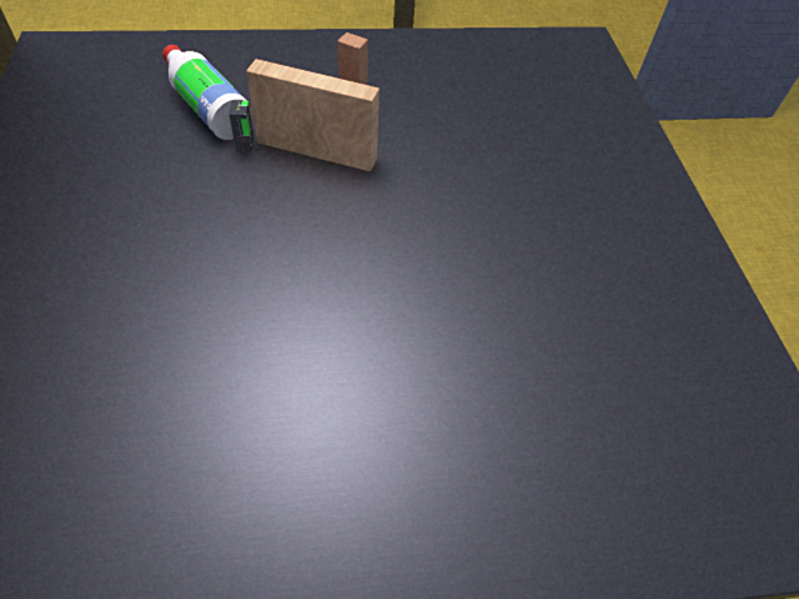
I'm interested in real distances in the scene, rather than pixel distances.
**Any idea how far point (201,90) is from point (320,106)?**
19 cm

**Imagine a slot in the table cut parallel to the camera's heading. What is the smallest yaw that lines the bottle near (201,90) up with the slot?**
42°

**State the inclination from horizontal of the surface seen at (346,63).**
90°

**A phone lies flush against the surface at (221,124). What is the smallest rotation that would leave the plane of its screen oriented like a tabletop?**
90°

